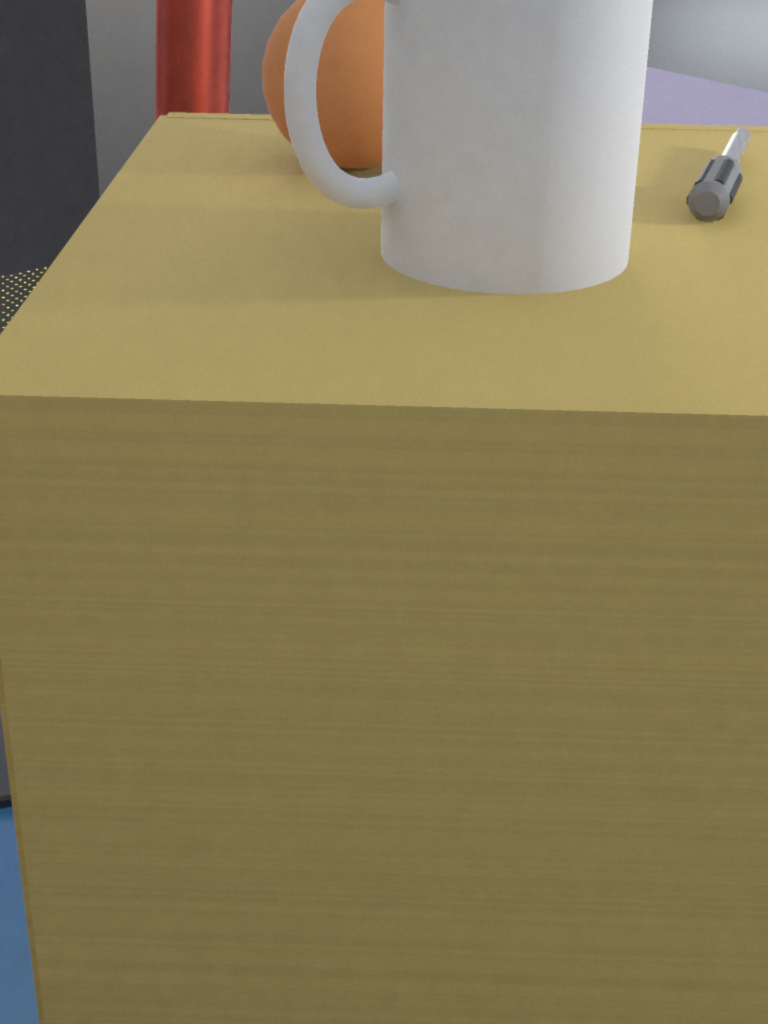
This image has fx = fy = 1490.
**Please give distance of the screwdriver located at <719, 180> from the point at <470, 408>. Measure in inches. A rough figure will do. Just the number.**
8

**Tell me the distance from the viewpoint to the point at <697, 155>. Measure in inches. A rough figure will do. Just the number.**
25

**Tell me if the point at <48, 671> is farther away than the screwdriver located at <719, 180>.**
no

